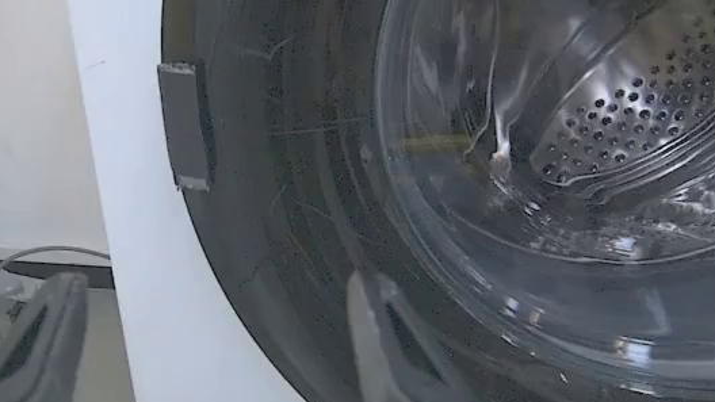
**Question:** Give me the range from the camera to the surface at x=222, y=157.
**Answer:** It's roughly 32.0 centimetres from the lens.

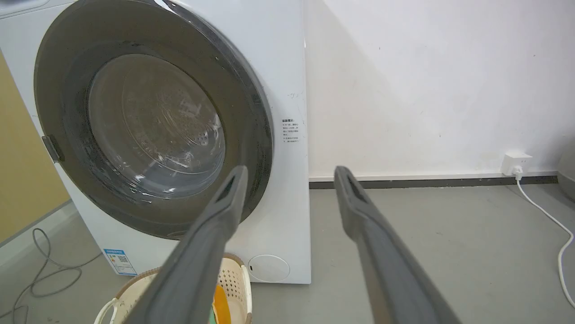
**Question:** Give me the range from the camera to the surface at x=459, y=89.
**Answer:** It's roughly 81.3 centimetres from the lens.

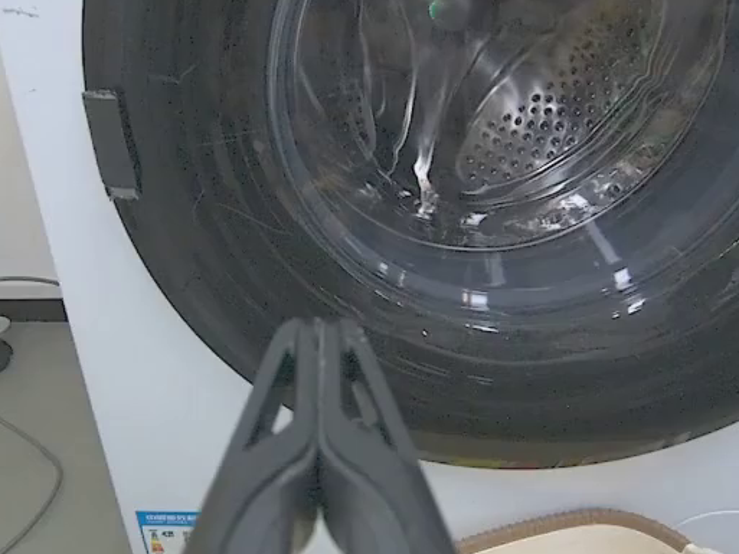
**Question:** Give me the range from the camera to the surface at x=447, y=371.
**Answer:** It's roughly 46.8 centimetres from the lens.

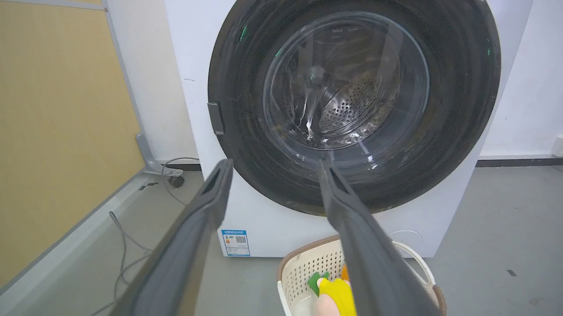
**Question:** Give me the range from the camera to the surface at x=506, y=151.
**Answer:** It's roughly 95.0 centimetres from the lens.

